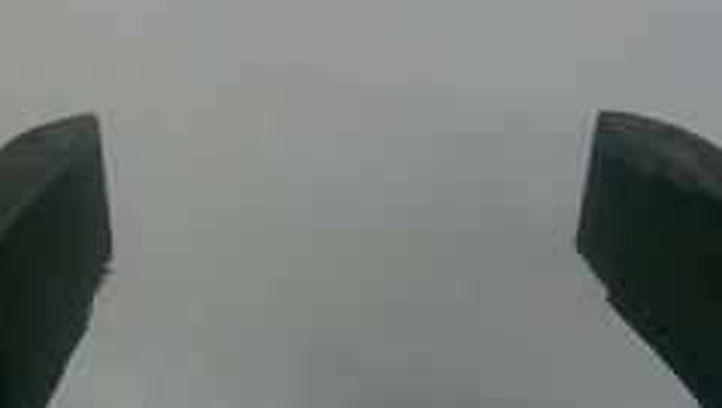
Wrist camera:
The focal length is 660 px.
From the lens, pixel (197, 207) is about 17.0cm away.
The real-world distance between pixel (119, 249) and pixel (188, 197) is approximately 2.2cm.
The camera depth at pixel (445, 309) is 15.8cm.
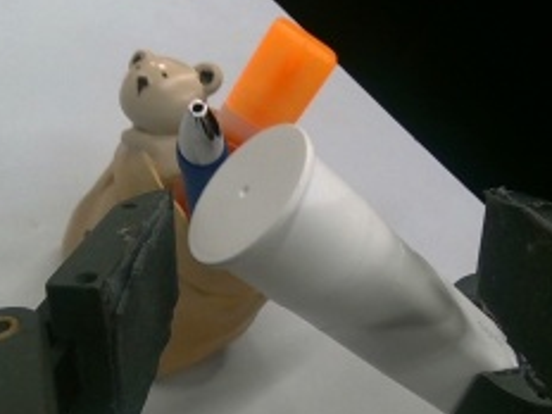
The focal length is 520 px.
From the lens, pixel (105, 274) is about 6.9cm away.
The real-world distance between pixel (462, 315) and pixel (393, 63) is approximately 112.7cm.
The camera depth at pixel (393, 63) is 115.6cm.
